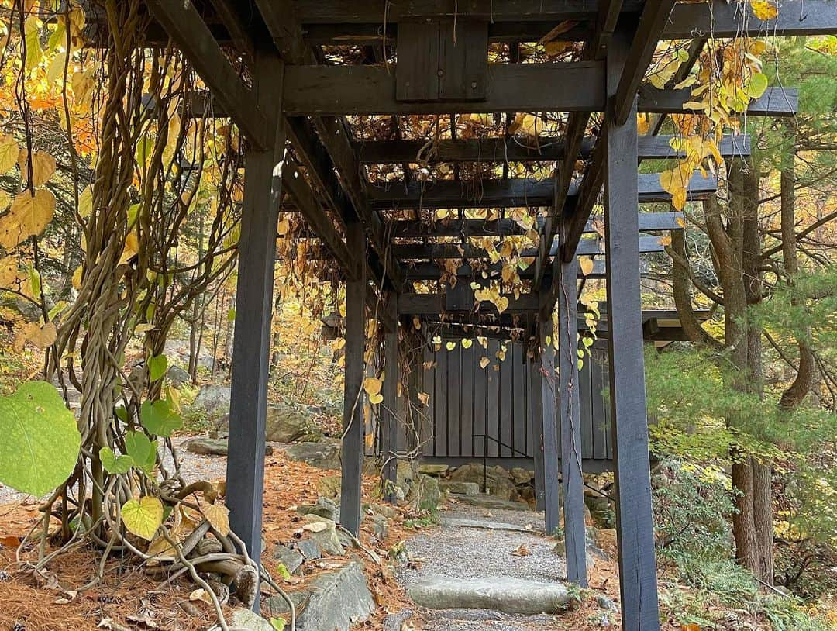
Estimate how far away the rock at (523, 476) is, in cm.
923.4
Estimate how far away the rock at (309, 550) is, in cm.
293.0
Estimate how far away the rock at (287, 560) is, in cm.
273.0
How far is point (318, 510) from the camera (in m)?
3.844
